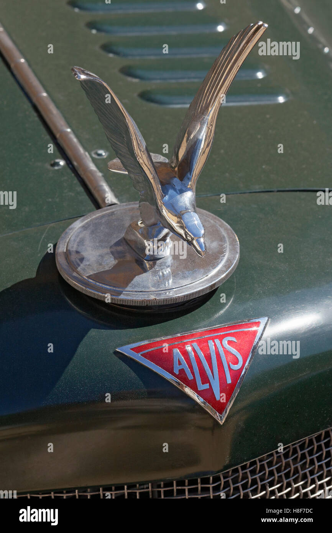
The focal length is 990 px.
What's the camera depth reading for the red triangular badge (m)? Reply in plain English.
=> Roughly 0.467 m.
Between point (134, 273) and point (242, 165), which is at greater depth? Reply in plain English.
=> Point (242, 165), it's more distant.
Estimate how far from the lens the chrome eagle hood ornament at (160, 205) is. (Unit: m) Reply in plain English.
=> 0.452 m or so.
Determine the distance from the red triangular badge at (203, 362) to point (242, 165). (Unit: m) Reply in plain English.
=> The distance is about 0.173 m.
